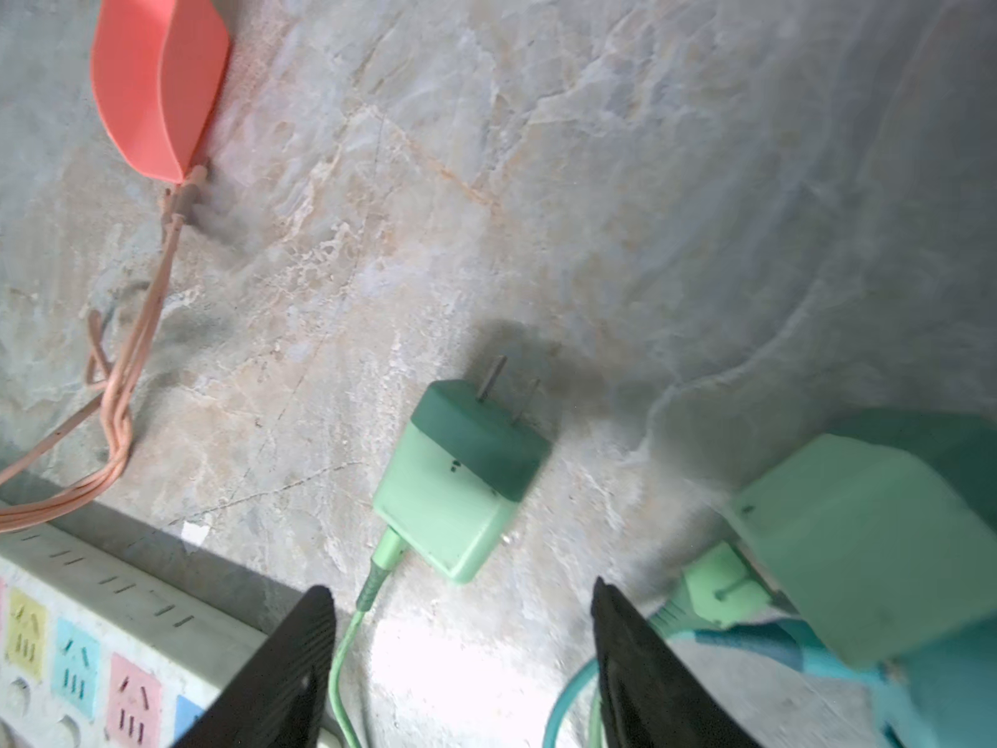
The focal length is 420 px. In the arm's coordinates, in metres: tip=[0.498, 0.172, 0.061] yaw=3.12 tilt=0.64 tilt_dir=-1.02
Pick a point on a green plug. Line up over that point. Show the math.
Green plug: pixel (458, 478)
Where the gripper would land: (491, 561)
Gap right in the image ≈ -0.007 m
Gap up in the image ≈ 0.023 m
Image right, in the arm's axes = (cos(yaw), sin(yaw)) = (cos(3.12), sin(3.12)) = (-1.000, 0.022)
Image up, in the arm's axes = (-sin(yaw), cos(yaw)) = (-0.022, -1.000)
Move = gap right × image right + gap up × image up = -0.007 × (-1.000, 0.022) + 0.023 × (-0.022, -1.000) = (0.006, -0.023) m
New position = tip + move = (0.498, 0.172) + (0.006, -0.023) = (0.504, 0.149) m
Distance to move = √(0.006² + (-0.023)²) = 0.024 m
Lined up to begin with (within 0.02 m)? 0.024 ≥ 0.02, so no
